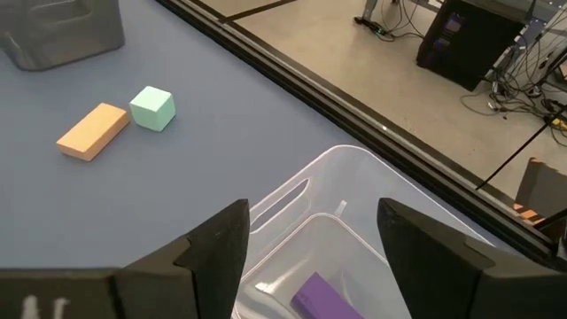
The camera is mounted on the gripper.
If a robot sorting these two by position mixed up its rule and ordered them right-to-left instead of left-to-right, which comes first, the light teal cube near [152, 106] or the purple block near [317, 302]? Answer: The purple block.
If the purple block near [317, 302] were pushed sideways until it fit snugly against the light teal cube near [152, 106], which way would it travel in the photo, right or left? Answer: Left.
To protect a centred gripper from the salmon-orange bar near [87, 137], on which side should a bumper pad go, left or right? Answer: Left.
